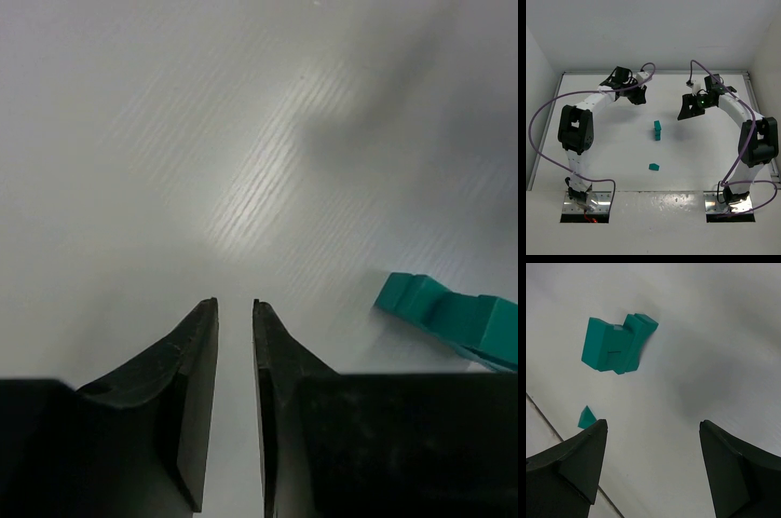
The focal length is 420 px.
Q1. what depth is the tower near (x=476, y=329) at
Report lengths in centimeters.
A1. 19.2 centimeters.

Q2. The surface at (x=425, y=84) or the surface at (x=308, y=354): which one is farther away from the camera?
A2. The surface at (x=425, y=84).

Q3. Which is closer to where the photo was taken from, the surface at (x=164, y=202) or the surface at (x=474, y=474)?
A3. The surface at (x=474, y=474).

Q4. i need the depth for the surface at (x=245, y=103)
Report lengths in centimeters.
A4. 25.8 centimeters.

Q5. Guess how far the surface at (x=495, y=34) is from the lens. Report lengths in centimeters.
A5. 28.1 centimeters.

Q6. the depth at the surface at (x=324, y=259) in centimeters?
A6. 26.5 centimeters.

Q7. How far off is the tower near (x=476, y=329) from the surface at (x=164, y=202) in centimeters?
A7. 17.8 centimeters.

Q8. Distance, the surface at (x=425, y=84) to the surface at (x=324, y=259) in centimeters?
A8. 13.3 centimeters.

